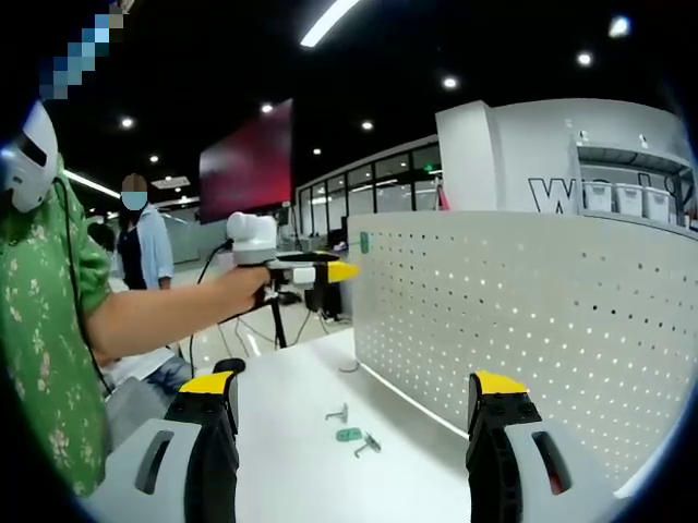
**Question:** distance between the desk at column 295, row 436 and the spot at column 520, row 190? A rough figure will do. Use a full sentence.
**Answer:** The desk at column 295, row 436 and the spot at column 520, row 190 sit about 2.8 m from each other.

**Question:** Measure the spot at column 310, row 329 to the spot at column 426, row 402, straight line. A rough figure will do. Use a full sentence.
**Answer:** A string stretched from the spot at column 310, row 329 to the spot at column 426, row 402 would measure 2.2 m.

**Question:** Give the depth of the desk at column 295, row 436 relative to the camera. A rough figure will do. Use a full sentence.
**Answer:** The desk at column 295, row 436 is at a depth of 0.3 m.

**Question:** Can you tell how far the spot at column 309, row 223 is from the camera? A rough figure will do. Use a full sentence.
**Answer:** From where the picture was taken, the spot at column 309, row 223 is about 6.1 m away.

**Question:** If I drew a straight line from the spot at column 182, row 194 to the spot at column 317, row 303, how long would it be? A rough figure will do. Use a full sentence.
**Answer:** In the real scene, the spot at column 182, row 194 and the spot at column 317, row 303 are separated by 5.2 m, point to point.

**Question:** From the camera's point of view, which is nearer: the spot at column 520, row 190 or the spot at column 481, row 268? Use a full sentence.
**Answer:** From the camera's viewpoint, the closer of the spot at column 520, row 190 and the spot at column 481, row 268 is the spot at column 481, row 268.

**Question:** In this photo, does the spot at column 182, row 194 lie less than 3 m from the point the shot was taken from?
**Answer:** nope

